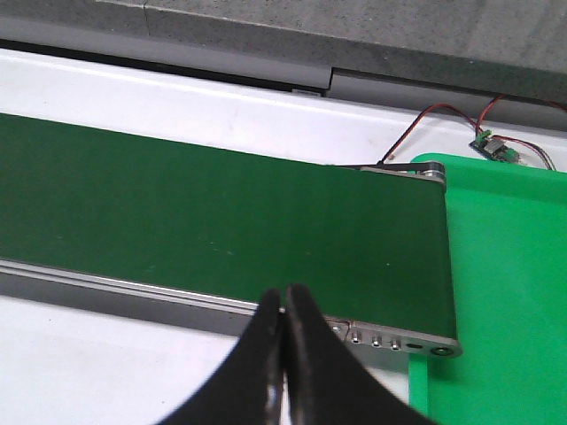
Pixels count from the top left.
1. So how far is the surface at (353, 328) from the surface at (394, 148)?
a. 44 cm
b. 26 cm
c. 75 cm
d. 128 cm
b
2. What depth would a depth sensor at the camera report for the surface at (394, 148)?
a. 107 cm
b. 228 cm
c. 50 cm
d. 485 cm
c
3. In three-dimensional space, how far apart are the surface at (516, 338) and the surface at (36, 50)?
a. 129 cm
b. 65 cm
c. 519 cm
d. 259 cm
b
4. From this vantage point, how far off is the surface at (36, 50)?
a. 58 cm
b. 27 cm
a
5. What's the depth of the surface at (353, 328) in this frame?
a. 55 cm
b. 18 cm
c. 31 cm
c
